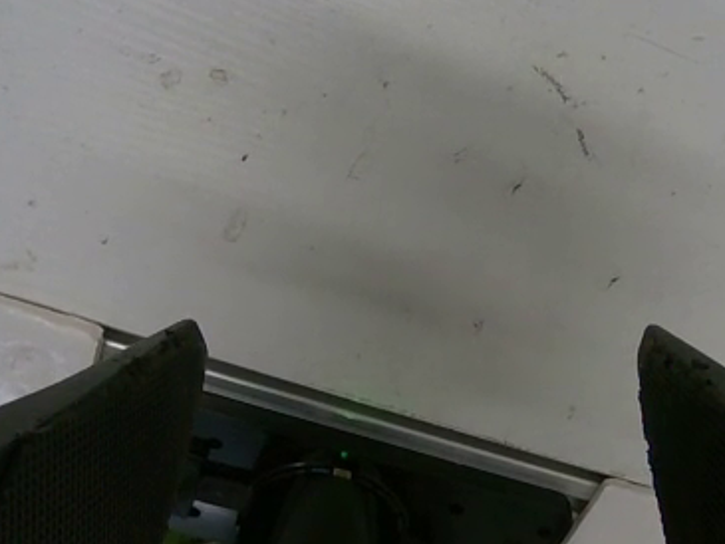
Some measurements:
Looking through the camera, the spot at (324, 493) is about 11.4 inches away.
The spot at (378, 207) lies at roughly 10.3 inches from the camera.
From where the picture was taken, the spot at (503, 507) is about 12.7 inches away.
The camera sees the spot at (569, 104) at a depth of 9.4 inches.
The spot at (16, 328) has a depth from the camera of 11.7 inches.
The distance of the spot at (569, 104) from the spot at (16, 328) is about 8.3 inches.
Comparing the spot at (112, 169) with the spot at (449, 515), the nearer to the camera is the spot at (112, 169).
